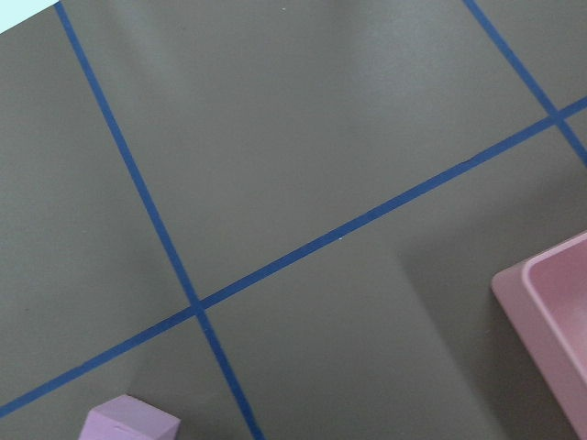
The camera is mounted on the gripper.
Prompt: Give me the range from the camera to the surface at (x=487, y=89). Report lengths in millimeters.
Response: 426

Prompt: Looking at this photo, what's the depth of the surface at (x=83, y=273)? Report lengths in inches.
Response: 17.4

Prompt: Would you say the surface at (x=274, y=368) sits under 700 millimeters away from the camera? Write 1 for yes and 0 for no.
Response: 1

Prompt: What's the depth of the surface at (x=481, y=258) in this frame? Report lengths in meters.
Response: 0.400

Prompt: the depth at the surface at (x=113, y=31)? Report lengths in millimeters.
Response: 486

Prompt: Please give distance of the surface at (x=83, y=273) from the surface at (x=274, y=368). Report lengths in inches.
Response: 8.7

